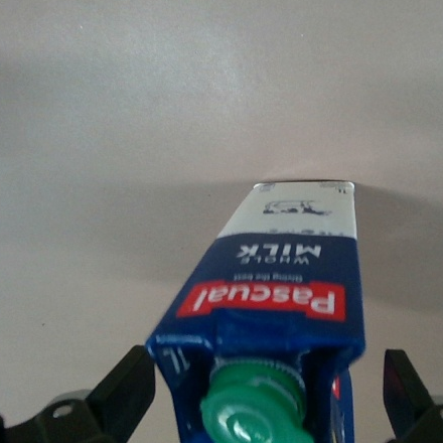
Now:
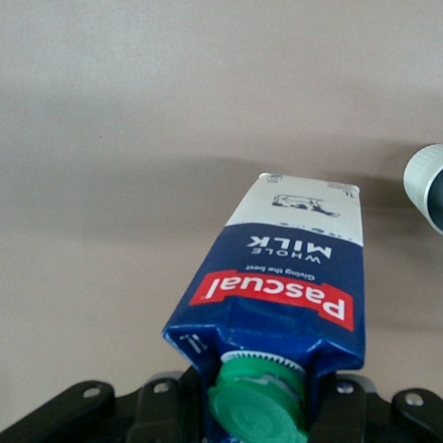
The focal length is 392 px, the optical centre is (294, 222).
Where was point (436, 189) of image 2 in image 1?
out of view
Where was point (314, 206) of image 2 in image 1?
moved
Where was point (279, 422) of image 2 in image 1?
moved
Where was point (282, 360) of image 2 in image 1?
moved
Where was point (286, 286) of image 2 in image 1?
moved
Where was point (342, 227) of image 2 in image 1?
moved
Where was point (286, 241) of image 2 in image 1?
moved
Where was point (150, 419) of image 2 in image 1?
on the gripper
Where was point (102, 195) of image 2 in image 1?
hidden
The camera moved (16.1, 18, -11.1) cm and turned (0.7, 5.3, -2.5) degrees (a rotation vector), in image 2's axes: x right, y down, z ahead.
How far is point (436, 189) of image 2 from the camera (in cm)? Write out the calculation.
In image 1: out of view, so can't triangulate
Estimated depth ≈ 44.4 cm
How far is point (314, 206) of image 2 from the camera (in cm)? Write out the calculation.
In image 1: it moved, so can't triangulate
Estimated depth ≈ 21.4 cm
